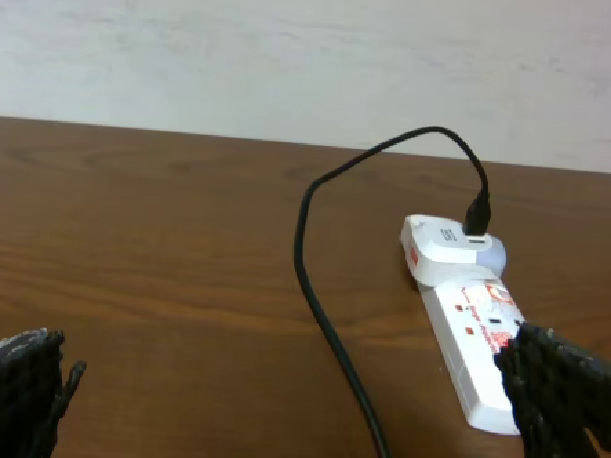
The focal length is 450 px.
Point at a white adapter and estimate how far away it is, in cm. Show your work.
Position in the image: (454, 260)
Edge pixels: (436, 335), (514, 305)
Size in the image = √((514 − 436)² + (335 − 305)²) = 84 px
Physical size ≈ 6.3 cm
Distance = focal length × physical size ÷ size in the image = 450 × 6.3 ÷ 84 = 33.8 cm
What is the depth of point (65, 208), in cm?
43.2
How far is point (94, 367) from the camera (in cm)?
28.1
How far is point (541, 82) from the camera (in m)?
0.549
